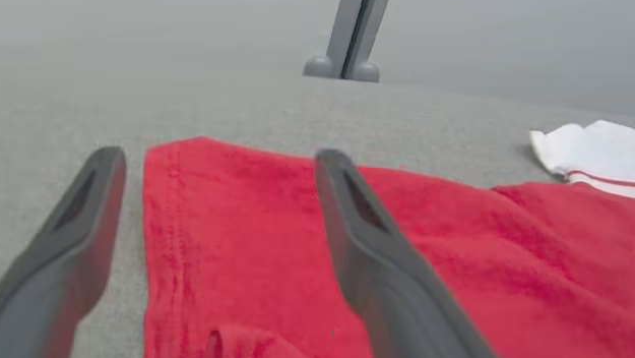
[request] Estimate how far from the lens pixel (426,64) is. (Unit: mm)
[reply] 766
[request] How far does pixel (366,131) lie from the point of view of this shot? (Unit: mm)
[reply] 360
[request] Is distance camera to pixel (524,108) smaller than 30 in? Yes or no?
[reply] yes
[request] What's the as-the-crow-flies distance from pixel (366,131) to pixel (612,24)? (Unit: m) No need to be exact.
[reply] 0.57
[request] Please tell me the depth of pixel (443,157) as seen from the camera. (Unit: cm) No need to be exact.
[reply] 35
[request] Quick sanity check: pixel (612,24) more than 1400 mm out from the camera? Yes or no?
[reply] no
